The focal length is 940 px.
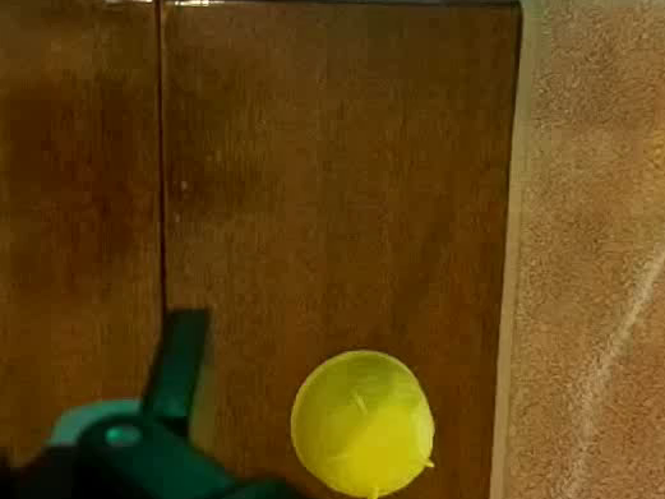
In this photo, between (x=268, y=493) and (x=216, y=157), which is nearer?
(x=268, y=493)

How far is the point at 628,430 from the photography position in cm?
42.4

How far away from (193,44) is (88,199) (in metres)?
0.074

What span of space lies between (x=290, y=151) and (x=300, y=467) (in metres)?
0.135

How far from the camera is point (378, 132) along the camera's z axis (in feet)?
1.263

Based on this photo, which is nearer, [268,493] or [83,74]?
[268,493]

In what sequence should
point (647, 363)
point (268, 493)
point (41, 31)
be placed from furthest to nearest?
point (647, 363) > point (41, 31) > point (268, 493)

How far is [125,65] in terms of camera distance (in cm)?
36.1

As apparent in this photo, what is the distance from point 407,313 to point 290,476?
8.6cm

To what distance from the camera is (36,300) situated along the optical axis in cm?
36.7

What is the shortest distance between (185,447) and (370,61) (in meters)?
0.287

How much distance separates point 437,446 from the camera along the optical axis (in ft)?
1.360

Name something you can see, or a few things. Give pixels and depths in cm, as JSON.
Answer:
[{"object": "yellow bowl", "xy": [363, 425], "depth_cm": 36.5}]

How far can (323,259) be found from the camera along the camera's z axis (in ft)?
1.278

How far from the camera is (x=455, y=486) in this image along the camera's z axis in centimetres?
42.0

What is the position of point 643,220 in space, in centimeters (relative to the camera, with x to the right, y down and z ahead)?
(13.3, -1.3, 40.7)

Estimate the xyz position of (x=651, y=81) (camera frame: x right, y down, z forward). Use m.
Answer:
(0.134, -0.071, 0.399)

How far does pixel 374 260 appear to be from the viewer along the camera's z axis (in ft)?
1.292
